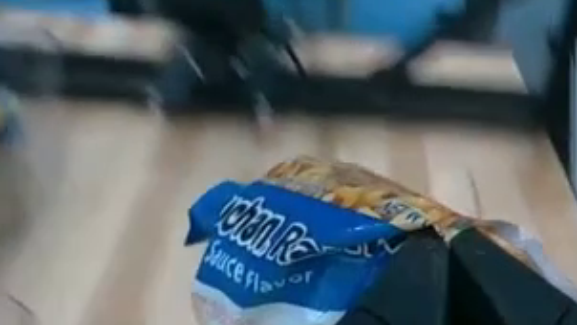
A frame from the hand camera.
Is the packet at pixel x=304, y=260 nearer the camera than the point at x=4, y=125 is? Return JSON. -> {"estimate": true}
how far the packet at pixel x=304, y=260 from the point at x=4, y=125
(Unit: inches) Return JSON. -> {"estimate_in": 16.3}
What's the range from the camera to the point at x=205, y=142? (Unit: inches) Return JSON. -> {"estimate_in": 24.6}
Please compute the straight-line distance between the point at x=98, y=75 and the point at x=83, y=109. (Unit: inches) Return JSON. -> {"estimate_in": 1.9}
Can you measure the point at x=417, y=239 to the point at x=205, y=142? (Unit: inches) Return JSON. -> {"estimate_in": 21.2}
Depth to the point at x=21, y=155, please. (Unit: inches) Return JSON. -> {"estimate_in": 23.7}
